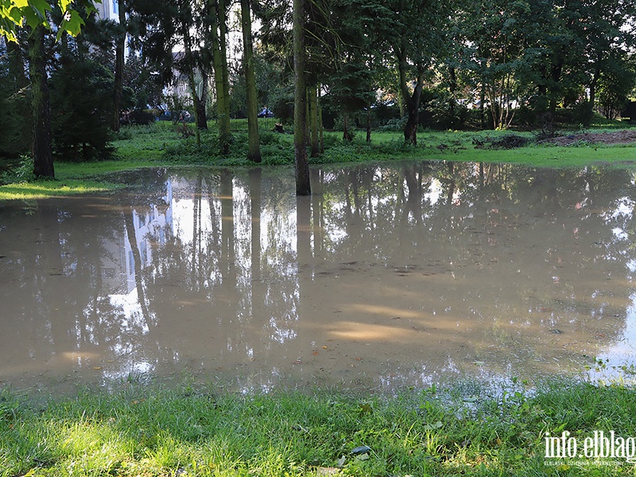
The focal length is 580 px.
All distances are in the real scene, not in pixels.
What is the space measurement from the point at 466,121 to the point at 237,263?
34049 millimetres

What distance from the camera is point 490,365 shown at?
4.69 metres

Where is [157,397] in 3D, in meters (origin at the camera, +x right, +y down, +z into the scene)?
(-1.11, 1.10, 4.04)

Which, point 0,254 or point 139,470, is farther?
point 0,254

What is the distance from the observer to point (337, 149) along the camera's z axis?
23790mm

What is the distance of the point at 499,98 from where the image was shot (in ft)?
123

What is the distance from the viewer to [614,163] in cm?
1936

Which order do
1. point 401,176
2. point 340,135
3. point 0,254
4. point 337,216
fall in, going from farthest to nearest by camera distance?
point 340,135
point 401,176
point 337,216
point 0,254

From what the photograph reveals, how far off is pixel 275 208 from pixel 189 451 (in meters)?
9.15

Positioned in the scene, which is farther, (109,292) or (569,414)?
(109,292)

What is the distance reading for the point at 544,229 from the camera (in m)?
9.82

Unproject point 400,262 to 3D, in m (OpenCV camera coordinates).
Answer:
(1.12, 0.33, 7.97)

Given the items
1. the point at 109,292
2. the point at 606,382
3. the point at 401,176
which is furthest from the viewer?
the point at 401,176

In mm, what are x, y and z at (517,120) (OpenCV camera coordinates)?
(12990, -7702, 38188)

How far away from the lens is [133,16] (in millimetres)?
22838

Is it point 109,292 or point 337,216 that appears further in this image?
point 337,216

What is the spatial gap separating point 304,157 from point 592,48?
2952 cm

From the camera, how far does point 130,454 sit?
10.3 ft

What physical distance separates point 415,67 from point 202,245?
1703 cm

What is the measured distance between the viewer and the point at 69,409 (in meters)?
3.75

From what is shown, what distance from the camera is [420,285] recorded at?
691cm

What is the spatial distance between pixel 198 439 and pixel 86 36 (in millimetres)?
22708

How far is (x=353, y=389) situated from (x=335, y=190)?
35.0 ft
